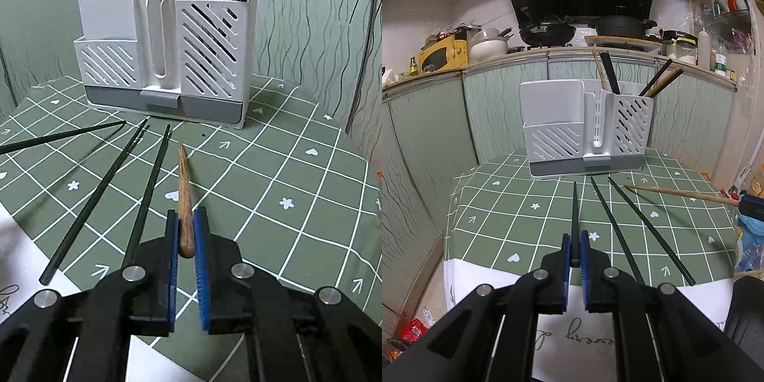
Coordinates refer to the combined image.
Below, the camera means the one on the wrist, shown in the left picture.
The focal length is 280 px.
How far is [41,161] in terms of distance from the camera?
1.023 feet

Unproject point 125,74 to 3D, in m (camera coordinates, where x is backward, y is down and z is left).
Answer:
(-0.342, -0.152, 0.085)

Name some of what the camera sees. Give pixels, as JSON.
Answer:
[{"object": "wooden chopstick", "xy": [185, 198]}]

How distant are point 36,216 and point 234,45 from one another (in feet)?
0.905

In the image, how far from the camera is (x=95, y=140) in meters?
0.339

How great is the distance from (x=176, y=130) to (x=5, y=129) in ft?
0.878

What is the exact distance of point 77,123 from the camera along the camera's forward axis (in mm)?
370

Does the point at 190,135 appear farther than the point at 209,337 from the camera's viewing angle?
Yes

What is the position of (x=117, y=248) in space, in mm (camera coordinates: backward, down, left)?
(-233, 50, 62)

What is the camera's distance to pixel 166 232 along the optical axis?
0.109 meters

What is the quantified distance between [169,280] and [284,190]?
0.217 meters

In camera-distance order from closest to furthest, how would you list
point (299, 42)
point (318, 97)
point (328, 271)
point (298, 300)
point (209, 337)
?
point (298, 300) → point (209, 337) → point (328, 271) → point (299, 42) → point (318, 97)

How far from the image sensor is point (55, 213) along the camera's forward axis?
0.257 m

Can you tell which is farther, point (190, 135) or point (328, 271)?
point (190, 135)

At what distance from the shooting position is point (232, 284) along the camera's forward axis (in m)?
0.082

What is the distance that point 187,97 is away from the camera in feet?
1.111

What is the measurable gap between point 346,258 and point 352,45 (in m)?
0.560

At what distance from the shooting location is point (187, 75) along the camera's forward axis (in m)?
0.318
